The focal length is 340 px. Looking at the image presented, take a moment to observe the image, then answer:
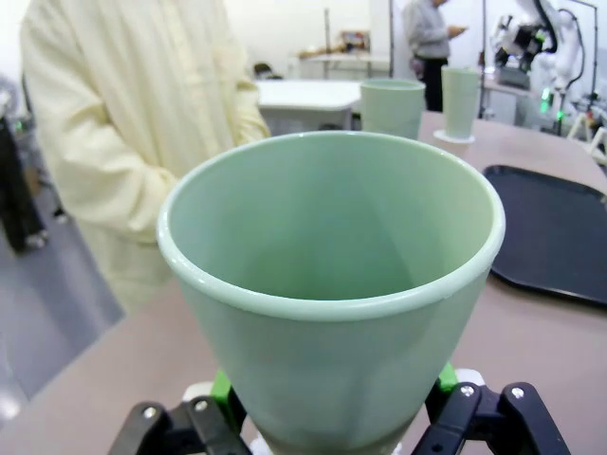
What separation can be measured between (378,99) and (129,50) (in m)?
0.37

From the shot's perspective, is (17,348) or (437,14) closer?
(17,348)

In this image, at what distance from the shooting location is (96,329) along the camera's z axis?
1.31 m

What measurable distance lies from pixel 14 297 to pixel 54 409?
195.6cm

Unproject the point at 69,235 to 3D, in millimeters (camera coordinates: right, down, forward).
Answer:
(-1625, 13, 2007)

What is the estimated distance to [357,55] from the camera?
3207mm

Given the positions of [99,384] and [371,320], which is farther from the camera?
[99,384]

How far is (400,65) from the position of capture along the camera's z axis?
2443 mm

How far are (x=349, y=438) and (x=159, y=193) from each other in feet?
1.57

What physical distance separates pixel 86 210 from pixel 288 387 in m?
0.51

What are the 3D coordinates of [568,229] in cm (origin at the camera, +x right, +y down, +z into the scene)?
(36.6, -0.5, 38.1)

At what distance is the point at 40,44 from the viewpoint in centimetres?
31.9

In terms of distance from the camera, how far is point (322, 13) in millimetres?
3588

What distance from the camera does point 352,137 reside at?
0.12 meters

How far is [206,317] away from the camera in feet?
0.22

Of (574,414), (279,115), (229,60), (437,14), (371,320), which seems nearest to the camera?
(371,320)

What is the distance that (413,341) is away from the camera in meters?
0.06

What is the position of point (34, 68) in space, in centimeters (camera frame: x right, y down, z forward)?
(-37.2, -22.7, 32.8)

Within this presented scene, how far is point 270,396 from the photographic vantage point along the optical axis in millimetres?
76

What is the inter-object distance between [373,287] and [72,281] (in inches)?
77.52

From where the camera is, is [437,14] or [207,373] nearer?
[207,373]

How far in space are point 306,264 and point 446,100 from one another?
682 mm

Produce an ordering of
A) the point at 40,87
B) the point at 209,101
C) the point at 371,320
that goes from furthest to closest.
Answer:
the point at 209,101
the point at 40,87
the point at 371,320
